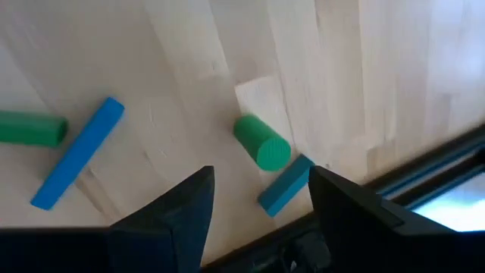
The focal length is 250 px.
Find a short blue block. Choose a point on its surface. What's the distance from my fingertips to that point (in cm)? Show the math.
Where the fingertips would meet: pixel (266, 178), depth ≈ 10.9 cm
Short blue block: pixel (286, 184), depth ≈ 26.3 cm
Forward = object depth - fingertip depth = 26.3 - 10.9 = 15.4 cm
Right of the fingertips ≈ 3.7 cm
Down from the fingertips ≈ 3.2 cm
Straight-line distance = sqrt(forward^2 + right^2 + down^2) = sqrt(15.4^2 + 3.7^2 + 3.2^2) = 16.2 cm
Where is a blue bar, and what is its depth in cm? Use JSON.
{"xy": [76, 164], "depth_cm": 17.4}
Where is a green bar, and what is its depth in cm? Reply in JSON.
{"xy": [31, 127], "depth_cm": 16.4}
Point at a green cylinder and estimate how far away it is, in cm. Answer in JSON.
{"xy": [261, 142], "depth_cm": 18.7}
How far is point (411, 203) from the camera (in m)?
0.349
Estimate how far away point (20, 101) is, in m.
0.176
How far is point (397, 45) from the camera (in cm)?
26.5
